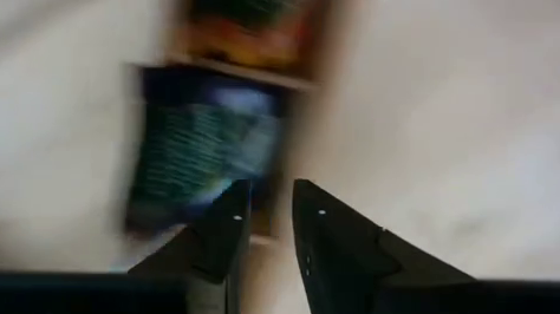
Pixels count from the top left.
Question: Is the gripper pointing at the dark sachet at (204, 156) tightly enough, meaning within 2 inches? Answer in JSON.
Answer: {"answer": true}

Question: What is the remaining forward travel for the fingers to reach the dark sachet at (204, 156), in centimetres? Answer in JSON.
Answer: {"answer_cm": 5.7}

